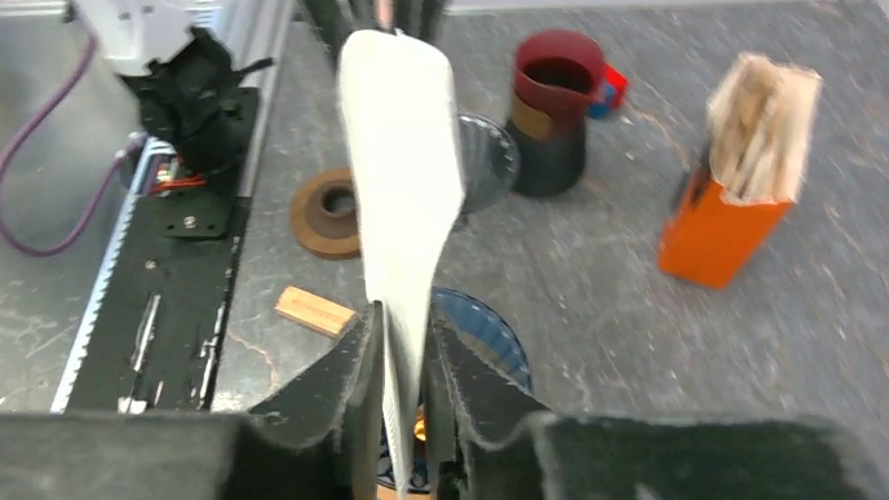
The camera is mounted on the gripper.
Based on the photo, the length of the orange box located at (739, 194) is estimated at 18.2 centimeters.
